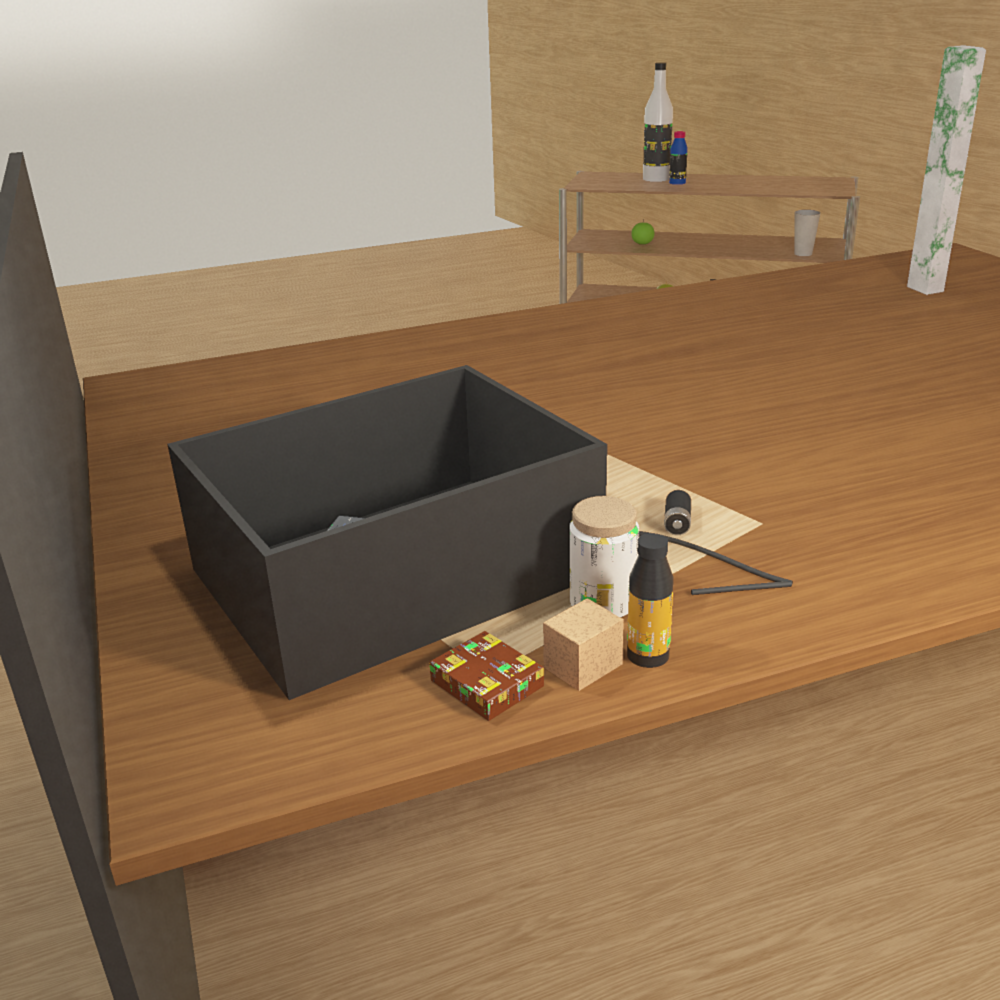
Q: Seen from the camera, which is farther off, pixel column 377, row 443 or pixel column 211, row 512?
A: pixel column 377, row 443
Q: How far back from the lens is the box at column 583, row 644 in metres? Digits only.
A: 1.02
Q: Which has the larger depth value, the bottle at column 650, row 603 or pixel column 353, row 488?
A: pixel column 353, row 488
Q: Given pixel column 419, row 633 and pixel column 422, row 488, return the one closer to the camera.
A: pixel column 419, row 633
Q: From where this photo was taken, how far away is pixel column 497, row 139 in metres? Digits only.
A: 5.84
